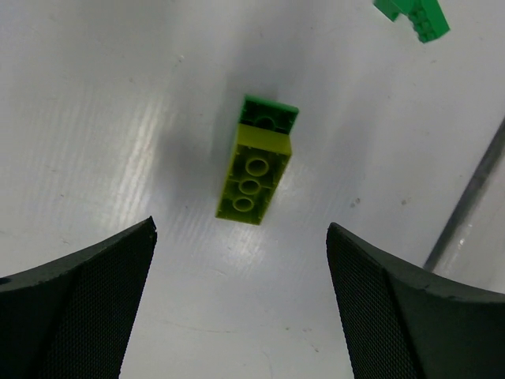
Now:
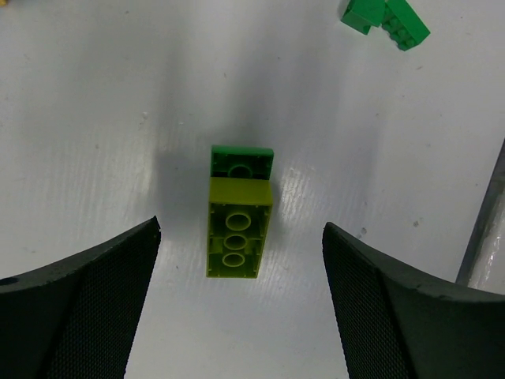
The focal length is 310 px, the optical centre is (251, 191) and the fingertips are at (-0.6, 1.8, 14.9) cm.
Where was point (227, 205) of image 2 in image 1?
[252, 149]
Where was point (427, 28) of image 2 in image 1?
[448, 24]
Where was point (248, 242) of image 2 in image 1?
[260, 188]
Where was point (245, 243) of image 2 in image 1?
[258, 189]
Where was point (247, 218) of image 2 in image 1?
[265, 164]
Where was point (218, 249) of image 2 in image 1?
[231, 192]
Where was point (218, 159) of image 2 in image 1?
[248, 107]
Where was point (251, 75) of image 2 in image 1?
[284, 38]
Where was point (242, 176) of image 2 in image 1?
[266, 127]
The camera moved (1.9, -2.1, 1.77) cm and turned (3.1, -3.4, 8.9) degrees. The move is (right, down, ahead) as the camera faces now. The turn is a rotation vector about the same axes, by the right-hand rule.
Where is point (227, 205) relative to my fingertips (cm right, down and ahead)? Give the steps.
Match in image 1: (252, 149)
Lens distortion: small
Without the rotation = (252, 149) rotated by (-3.1, 3.4, -8.9) degrees = (265, 165)
Shift in y = 165 - 205 = -40 px
Pixels from centre = 165 - 191 = -26 px
Depth = (focal length * move down - pixels from centre * move ahead) / shift = (310 * (-2.1) - (-26) * 1.77) / (-40) = (-651 - (-46.02)) / (-40) = -604.98 / (-40) = 15.1 cm
Right of the camera = (x - centre x) * depth / focal length = (227 - 251) * 15.1 / 310 = -1.2 cm
Down from the camera = (y - centre y) * depth / focal length = (205 - 191) * 15.1 / 310 = 0.7 cm
From the fingertips = (right, down, depth) - fingertips = (-1.2, 0.7, 15.1) - (-0.6, 1.8, 14.9) = (-0.6, -1.1, 0.2) cm
Would the fingertips close on that exact spot? maybe
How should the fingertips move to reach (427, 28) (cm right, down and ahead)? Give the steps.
Match in image 1: (448, 24)
Lens distortion: small
Without the rotation = (448, 24) rotated by (-3.1, 3.4, -8.9) degrees = (441, 10)
Shift in y = 10 - 28 = -18 px
Pixels from centre = 10 - 191 = -181 px
Depth = (focal length * move down - pixels from centre * move ahead) / shift = (310 * (-2.1) - (-181) * 1.77) / (-18) = (-651 - (-320.37)) / (-18) = -330.63 / (-18) = 18.4 cm
Right of the camera ~ 10.6 cm
Down from the camera ~ -9.8 cm
From the fingertips = (right, down, depth) - fingertips = (10.6, -9.8, 18.4) - (-0.6, 1.8, 14.9) = (11.2, -11.6, 3.5) cm
Would the fingertips close on that exact spot? no
